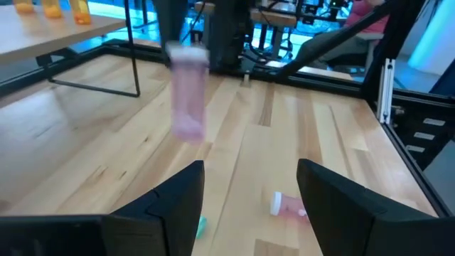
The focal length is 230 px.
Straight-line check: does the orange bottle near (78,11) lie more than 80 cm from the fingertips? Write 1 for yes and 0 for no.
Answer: 0
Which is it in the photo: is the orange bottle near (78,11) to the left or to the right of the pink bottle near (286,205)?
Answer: left
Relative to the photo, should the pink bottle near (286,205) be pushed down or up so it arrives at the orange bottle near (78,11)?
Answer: up
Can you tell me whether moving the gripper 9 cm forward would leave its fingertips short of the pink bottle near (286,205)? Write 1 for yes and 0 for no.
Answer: 1
